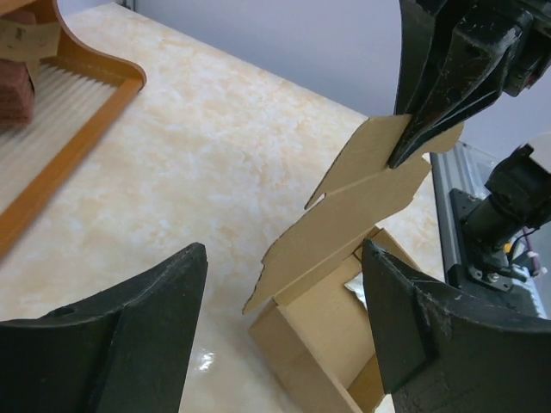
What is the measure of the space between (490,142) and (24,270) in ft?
2.75

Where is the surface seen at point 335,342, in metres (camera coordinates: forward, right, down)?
(0.313, 0.052, 0.126)

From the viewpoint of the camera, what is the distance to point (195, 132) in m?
0.47

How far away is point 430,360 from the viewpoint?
77 millimetres

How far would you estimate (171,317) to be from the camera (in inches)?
4.09

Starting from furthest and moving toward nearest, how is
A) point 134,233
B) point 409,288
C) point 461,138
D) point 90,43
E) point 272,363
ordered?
point 461,138 > point 90,43 > point 134,233 > point 272,363 > point 409,288

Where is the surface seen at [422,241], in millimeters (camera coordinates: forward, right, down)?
(472, 201, 48)

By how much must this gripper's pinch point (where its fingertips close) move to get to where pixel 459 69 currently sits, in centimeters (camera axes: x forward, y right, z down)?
(0.8, 8.4, -8.4)

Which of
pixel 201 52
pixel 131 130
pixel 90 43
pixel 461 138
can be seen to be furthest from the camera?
pixel 461 138

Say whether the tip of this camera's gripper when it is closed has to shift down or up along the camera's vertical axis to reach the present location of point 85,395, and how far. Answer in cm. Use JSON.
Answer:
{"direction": "down", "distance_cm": 1.7}

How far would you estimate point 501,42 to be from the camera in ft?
0.43

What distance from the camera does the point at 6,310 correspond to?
0.832ft

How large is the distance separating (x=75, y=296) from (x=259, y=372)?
166 mm

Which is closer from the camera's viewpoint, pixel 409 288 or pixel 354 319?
pixel 409 288

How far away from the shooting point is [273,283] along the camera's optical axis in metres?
0.22

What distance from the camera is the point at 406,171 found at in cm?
28.7

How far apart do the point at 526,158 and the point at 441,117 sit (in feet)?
1.03

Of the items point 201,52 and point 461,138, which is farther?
point 461,138

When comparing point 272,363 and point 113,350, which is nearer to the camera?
point 113,350

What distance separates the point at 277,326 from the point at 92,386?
0.19m

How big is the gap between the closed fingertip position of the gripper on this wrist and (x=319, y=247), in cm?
10.4

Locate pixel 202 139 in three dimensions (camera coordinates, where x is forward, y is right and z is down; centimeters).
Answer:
(46.7, -10.7, -9.3)

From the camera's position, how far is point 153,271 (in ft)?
0.35

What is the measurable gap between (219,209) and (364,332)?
0.20 meters

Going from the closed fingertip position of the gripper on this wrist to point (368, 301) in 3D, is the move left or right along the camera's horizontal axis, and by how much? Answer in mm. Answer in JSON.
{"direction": "right", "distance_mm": 34}

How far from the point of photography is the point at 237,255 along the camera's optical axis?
0.35 meters

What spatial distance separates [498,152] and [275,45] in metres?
0.54
